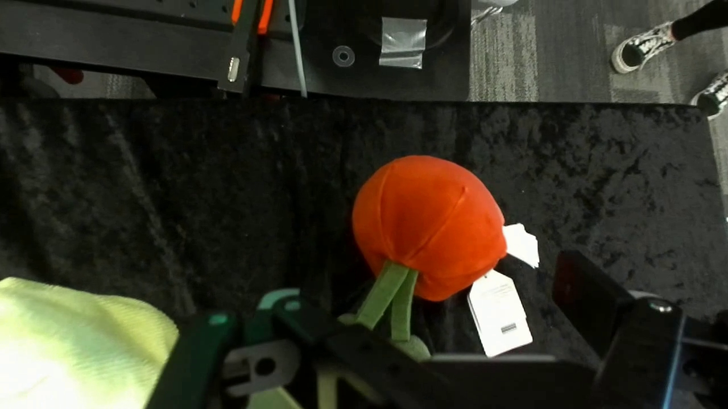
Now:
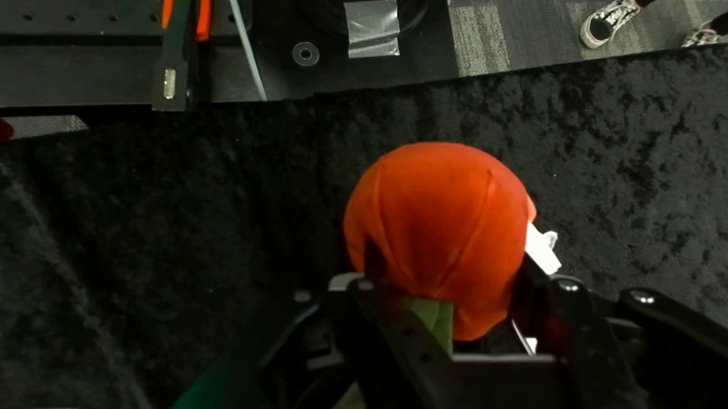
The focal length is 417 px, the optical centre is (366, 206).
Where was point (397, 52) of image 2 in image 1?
[420, 66]
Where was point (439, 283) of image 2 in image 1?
[410, 252]
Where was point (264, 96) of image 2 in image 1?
[304, 89]
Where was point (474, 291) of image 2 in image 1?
[433, 261]
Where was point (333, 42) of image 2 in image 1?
[368, 47]
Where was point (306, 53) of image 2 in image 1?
[344, 56]
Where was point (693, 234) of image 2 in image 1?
[624, 255]
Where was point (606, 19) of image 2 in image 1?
[640, 47]
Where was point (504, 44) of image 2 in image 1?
[535, 56]
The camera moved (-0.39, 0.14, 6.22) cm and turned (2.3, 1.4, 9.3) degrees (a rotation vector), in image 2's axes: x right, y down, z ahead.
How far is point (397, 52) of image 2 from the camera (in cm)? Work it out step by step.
In image 1: (420, 66)
Lens distortion: small
Corrected for the turn = (420, 66) rotated by (-2.3, -1.4, -9.3) degrees = (387, 79)
Disparity in y = 79 - 52 = 27 px
Pixels from centre = 79 - 206 = -127 px
Depth = (focal length * move down - pixels from centre * move ahead) / disparity = (417 * 0.14 - (-127) * 6.22) / 27 = (58.38 - (-789.94)) / 27 = 848.32 / 27 = 31.4 cm
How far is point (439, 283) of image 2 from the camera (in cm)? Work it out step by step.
In image 1: (410, 252)
Lens distortion: small
Corrected for the turn = (410, 252) rotated by (-2.3, -1.4, -9.3) degrees = (408, 262)
Disparity in x = 408 - 439 = -31 px
Pixels from centre = 408 - 366 = 42 px
Depth = (focal length * move right - pixels from centre * move ahead) / disparity = (417 * (-0.39) - 42 * 6.22) / (-31) = (-162.63 - 261.24) / (-31) = -423.87 / (-31) = 13.7 cm
